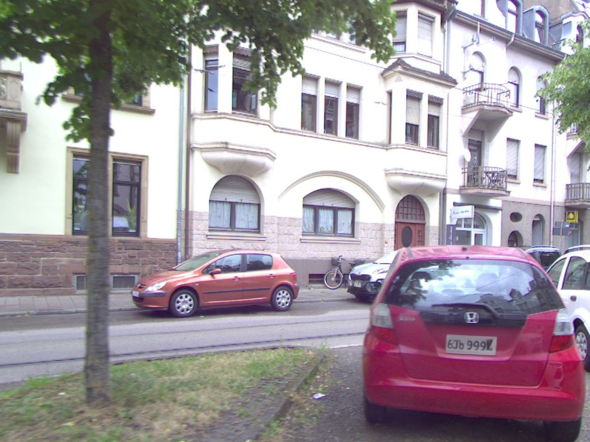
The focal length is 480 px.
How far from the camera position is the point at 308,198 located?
1795 centimetres

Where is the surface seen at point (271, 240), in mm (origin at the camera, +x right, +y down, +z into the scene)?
(-808, 661, 16448)

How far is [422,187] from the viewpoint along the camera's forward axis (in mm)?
20124

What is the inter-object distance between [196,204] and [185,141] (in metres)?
1.92

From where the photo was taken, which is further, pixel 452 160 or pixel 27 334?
pixel 452 160

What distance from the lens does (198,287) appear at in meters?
10.8

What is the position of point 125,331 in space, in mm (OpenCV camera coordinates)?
(-2856, 1776, 7839)

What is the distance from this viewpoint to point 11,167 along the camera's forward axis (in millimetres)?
12613

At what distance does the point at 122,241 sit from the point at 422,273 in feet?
36.0

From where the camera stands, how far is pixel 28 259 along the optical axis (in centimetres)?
1263

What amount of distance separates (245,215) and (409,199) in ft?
25.0

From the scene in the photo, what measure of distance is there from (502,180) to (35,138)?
19967 millimetres

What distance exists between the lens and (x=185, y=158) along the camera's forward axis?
49.2ft

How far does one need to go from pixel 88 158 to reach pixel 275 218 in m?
13.3

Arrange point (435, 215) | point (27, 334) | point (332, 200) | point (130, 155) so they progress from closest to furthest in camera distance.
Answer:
point (27, 334) → point (130, 155) → point (332, 200) → point (435, 215)

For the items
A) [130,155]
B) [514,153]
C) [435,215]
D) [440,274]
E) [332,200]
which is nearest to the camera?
[440,274]

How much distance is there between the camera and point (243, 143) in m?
15.3

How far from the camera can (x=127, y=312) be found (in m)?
10.5

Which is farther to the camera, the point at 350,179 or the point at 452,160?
the point at 452,160

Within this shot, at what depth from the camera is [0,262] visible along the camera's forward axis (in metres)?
12.3

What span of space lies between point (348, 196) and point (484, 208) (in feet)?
25.1

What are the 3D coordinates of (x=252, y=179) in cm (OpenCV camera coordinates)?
(-144, -132, 1623)

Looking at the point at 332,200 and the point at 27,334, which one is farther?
the point at 332,200
